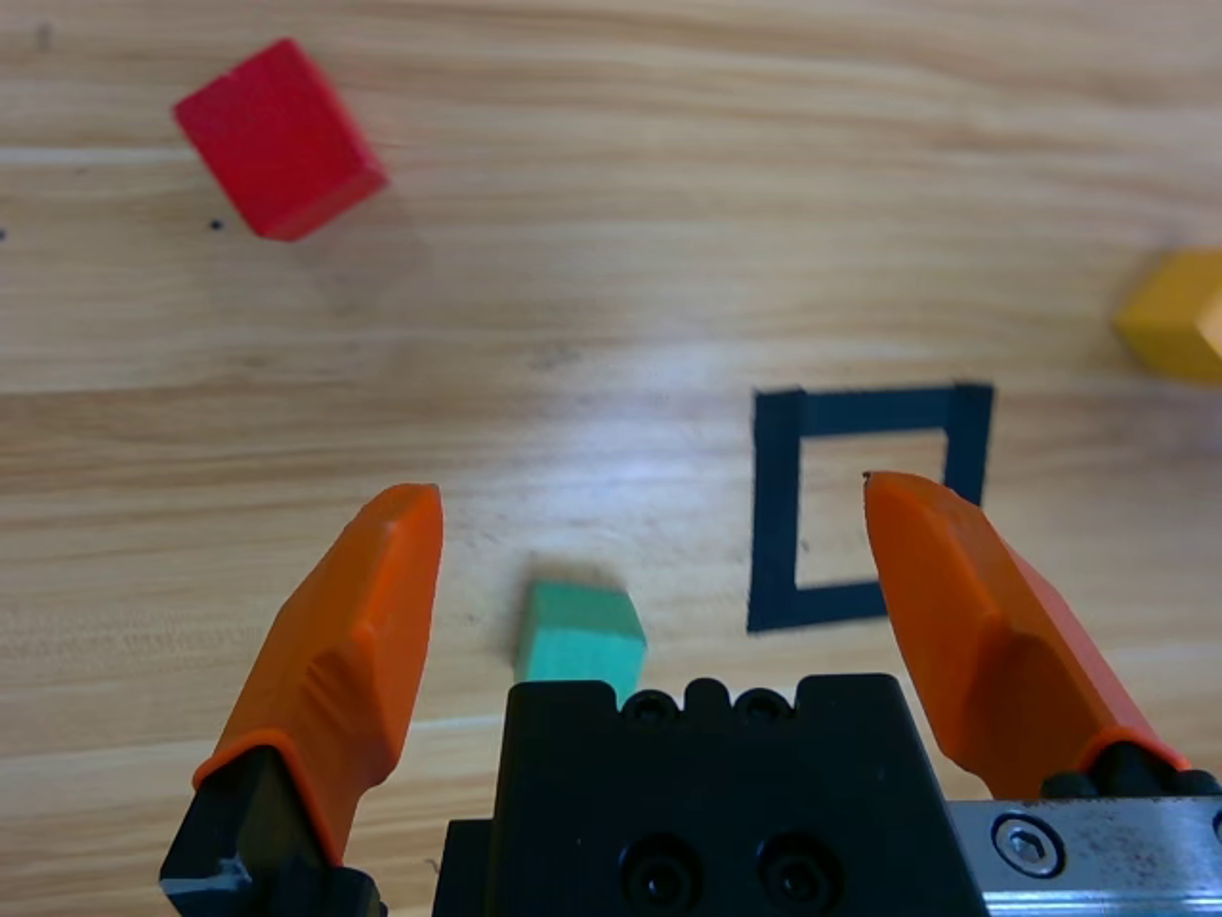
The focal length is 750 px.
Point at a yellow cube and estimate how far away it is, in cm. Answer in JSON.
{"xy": [1175, 314], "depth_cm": 27.9}
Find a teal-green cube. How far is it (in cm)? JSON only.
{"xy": [579, 635], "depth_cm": 26.1}
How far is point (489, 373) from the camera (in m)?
0.275
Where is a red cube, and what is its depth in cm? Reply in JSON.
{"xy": [277, 138], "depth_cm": 21.0}
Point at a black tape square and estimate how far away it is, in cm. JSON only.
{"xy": [871, 409], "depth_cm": 30.0}
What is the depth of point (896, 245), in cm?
28.5
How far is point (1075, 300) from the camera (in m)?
0.300
